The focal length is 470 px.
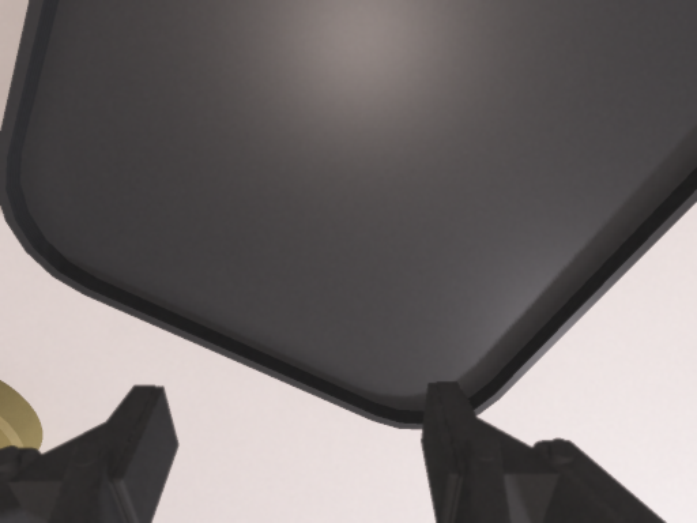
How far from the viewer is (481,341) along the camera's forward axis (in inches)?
9.69

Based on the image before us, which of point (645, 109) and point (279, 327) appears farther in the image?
point (279, 327)

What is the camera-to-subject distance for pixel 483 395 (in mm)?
257

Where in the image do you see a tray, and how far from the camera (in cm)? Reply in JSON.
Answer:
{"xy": [353, 176], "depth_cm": 20.5}

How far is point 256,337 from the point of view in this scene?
247 mm

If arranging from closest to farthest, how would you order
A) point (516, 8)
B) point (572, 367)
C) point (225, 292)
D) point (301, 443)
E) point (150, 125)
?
point (516, 8), point (150, 125), point (225, 292), point (572, 367), point (301, 443)

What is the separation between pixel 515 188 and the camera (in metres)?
0.206

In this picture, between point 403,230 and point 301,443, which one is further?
point 301,443

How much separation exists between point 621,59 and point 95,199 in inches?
8.99

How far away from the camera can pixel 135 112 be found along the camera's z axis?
194mm

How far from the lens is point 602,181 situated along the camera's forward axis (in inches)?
8.04

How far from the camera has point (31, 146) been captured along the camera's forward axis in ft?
0.660

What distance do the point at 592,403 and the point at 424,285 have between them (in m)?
0.131

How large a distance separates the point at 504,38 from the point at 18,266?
0.247 meters

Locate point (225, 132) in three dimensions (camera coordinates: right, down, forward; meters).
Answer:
(-0.052, -0.054, 0.197)

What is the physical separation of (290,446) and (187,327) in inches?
4.23

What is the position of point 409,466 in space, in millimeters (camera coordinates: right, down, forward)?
(39, 131, 297)

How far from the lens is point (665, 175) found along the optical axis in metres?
0.202
